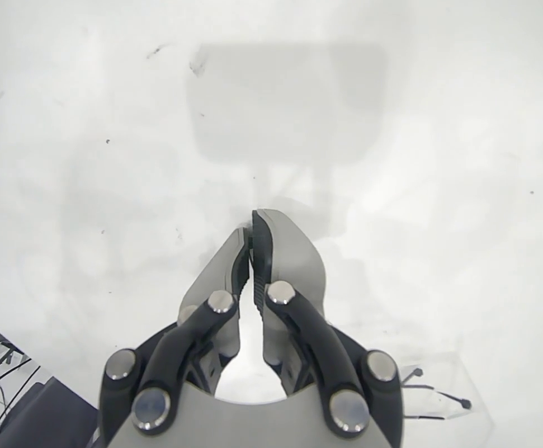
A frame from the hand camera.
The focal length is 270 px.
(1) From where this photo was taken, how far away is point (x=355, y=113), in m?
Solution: About 0.098 metres
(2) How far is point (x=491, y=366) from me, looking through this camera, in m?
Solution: About 0.173 metres
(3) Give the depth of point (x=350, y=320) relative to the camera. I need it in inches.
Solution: About 6.2 inches
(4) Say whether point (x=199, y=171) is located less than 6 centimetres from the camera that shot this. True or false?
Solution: False
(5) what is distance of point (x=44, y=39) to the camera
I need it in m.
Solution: About 0.084 metres
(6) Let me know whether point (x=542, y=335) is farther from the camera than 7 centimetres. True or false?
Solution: True
